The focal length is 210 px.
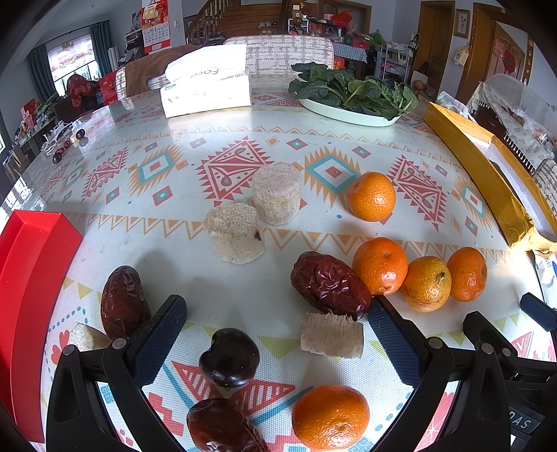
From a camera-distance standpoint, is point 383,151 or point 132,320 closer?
point 132,320

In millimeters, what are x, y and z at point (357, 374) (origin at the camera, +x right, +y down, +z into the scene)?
(42, 75, 90)

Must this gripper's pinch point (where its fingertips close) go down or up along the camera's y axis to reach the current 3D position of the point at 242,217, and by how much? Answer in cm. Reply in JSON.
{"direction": "up", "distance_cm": 4.5}

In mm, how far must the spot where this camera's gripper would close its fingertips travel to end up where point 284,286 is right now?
10

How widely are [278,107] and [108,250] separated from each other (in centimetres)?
28.9

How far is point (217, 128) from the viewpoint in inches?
9.56

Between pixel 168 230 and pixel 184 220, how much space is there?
1.5 cm

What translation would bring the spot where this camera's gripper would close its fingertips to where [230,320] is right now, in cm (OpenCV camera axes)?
(-2.6, 1.2, -2.1)

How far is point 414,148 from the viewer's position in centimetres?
22.8

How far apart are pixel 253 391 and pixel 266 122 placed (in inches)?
10.88

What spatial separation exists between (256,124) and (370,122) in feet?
0.50

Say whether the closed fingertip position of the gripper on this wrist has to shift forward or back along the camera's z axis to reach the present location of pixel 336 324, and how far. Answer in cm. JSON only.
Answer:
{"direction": "back", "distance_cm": 4.9}

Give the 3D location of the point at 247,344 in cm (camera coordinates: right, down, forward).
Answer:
(-1.4, 4.9, 8.6)

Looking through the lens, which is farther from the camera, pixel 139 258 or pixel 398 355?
pixel 139 258

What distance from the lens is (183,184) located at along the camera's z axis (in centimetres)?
17.7

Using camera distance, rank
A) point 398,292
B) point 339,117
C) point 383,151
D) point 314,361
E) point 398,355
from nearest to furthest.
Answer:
1. point 398,355
2. point 314,361
3. point 398,292
4. point 383,151
5. point 339,117

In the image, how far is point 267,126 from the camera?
241 mm

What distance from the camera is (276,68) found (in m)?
0.61

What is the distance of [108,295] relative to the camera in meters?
0.09

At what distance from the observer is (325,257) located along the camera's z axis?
10.4 centimetres

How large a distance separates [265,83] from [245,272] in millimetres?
432

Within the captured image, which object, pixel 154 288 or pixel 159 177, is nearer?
pixel 154 288

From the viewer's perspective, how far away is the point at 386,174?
188 mm

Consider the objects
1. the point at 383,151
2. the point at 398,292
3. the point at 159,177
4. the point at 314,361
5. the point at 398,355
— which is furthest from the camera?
the point at 383,151

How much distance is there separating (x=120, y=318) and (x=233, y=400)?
0.232 feet

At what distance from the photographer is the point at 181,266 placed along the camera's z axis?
0.422ft

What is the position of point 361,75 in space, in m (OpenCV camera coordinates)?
(1.328, -2.537, 2.539)
